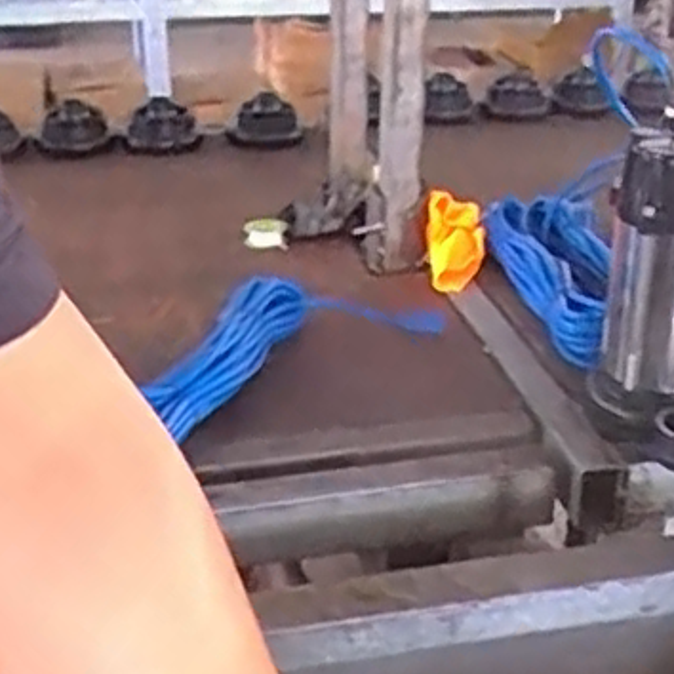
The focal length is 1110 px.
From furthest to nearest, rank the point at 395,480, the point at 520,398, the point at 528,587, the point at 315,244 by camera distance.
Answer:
the point at 315,244, the point at 520,398, the point at 395,480, the point at 528,587

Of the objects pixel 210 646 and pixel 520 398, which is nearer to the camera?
pixel 210 646

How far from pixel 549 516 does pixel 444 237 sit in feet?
1.421

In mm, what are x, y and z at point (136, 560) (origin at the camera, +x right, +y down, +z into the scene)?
(-60, 67, 336)

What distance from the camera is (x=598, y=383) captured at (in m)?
0.916

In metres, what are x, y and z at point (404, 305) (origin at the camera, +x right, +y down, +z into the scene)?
(0.070, -0.032, 1.135)

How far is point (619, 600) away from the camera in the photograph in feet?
2.372

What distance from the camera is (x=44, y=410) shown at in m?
0.331

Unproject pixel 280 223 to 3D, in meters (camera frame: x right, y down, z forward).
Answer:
(-0.066, -0.134, 1.327)

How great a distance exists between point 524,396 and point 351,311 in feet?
0.751

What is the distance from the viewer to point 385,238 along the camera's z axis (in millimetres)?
1222

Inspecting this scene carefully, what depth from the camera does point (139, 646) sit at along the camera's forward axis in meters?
0.333

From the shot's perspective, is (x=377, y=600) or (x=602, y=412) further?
(x=602, y=412)

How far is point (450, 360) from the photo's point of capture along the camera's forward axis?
3.432 feet

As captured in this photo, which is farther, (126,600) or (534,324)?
(534,324)

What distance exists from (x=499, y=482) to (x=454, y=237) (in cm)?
43.6

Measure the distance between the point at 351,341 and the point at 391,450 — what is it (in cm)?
22.8

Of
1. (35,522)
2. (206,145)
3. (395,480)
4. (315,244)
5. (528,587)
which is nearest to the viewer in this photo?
(35,522)

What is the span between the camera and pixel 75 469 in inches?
13.09

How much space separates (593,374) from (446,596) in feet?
0.977

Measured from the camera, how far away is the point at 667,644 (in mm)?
736

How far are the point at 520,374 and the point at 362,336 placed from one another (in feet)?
0.562

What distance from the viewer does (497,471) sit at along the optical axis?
2.790ft
